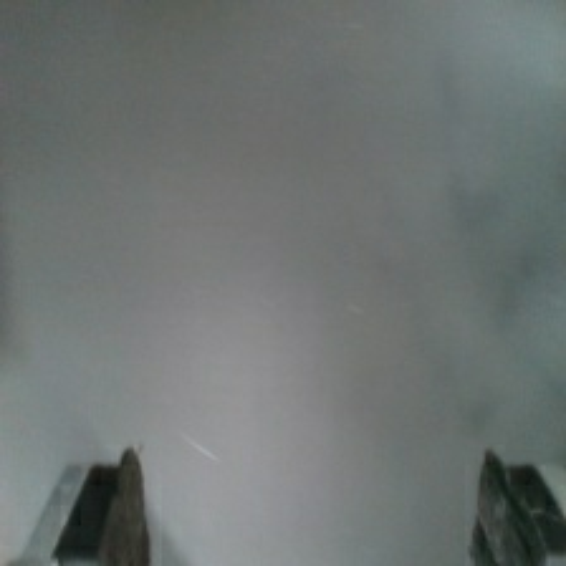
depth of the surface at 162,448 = 16.9 cm
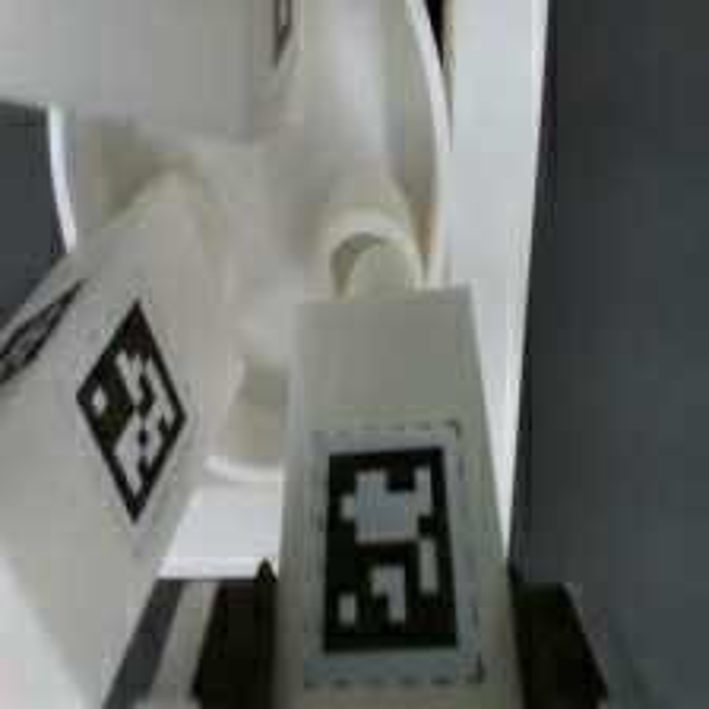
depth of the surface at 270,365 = 16.6 cm
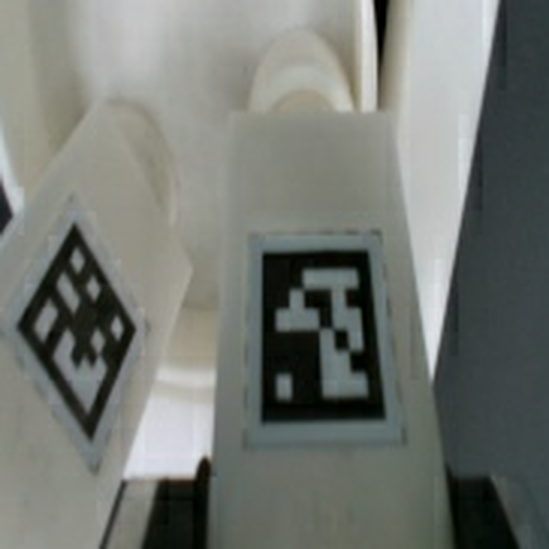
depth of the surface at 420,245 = 13.2 cm
